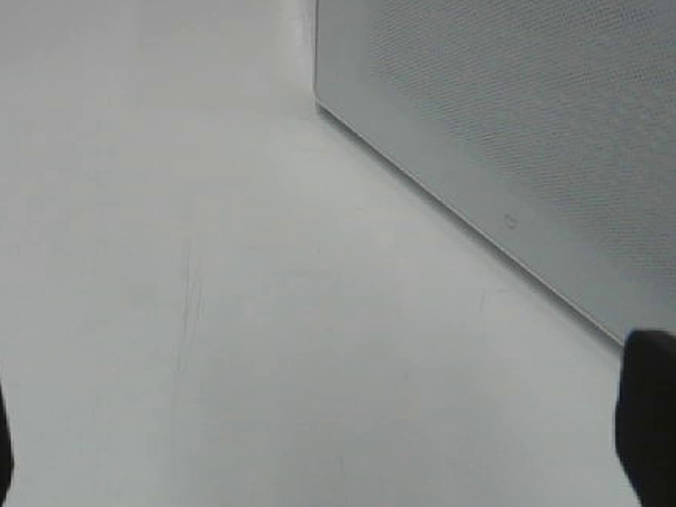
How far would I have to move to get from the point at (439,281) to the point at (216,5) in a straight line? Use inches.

The distance is about 13.0 inches.

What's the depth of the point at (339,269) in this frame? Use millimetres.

I'd estimate 470 millimetres.

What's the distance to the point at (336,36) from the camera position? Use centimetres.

Estimated at 49.4 centimetres.

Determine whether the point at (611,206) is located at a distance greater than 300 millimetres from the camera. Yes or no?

Yes.

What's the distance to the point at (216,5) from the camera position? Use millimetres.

Close to 641 millimetres.

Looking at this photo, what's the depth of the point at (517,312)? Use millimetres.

453 millimetres, roughly.

